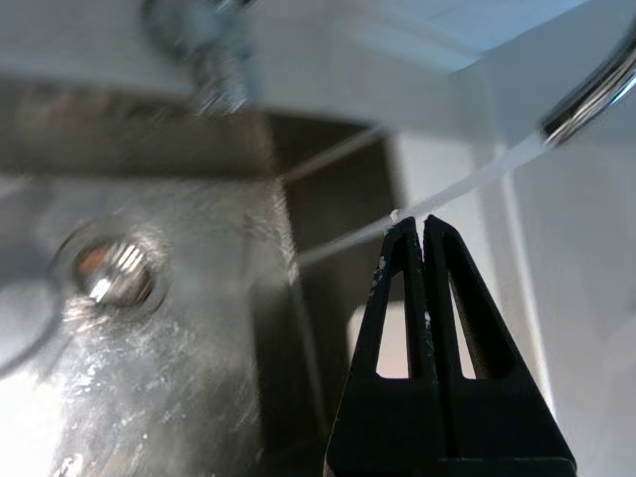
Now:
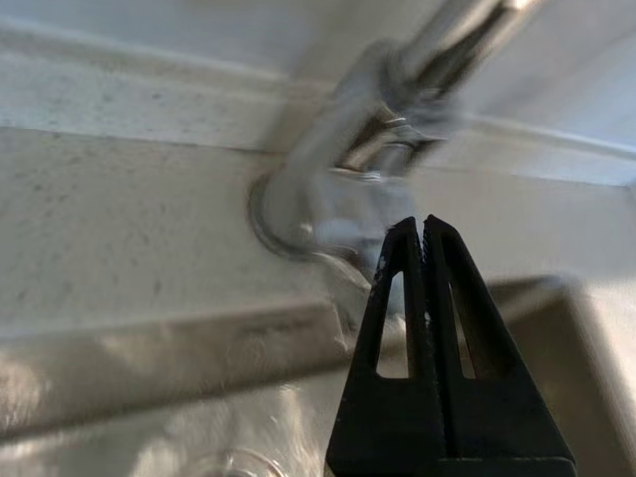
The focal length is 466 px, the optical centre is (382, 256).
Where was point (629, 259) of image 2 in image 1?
[441, 125]
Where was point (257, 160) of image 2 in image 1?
out of view
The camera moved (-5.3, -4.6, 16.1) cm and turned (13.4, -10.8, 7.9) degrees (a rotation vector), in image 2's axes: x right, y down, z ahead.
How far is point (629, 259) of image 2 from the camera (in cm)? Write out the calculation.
In image 1: (441, 125)
Lens distortion: small
Corrected for the turn = (441, 125) rotated by (-13.4, 10.8, -7.9) degrees = (518, 222)
Disparity in x = 518 - 629 = -111 px
Pixels from centre = 518 - 382 = 136 px
Depth = (focal length × move right - pixels from centre × move ahead) / disparity = (466 × (-5.3) - 136 × 16.1) / (-111) = (-2469.8 - 2189.6) / (-111) = -4659.4 / (-111) = 42.0 cm
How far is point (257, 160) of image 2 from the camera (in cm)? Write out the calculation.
In image 1: out of view, so can't triangulate
Depth by eye ≈ 28.6 cm
